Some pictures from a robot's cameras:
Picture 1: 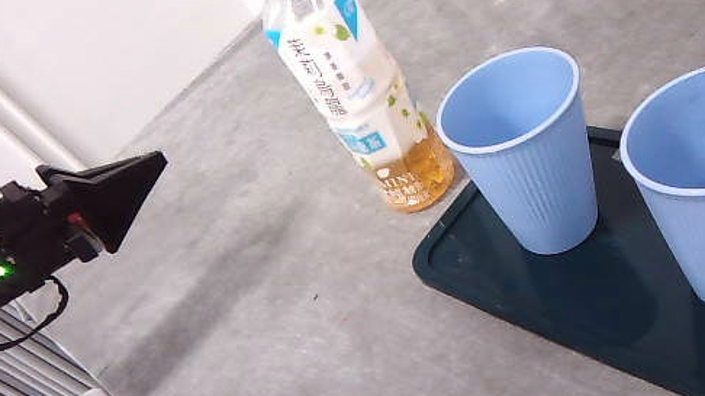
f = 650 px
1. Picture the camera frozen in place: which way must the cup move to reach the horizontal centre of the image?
left
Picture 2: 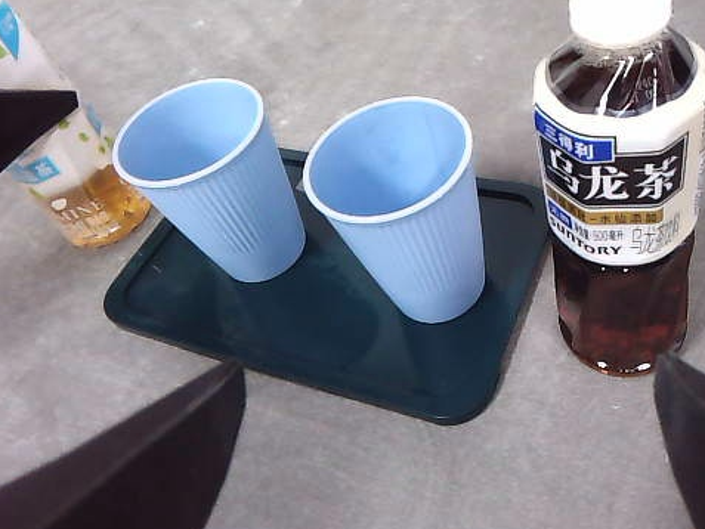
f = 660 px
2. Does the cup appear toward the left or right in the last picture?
left
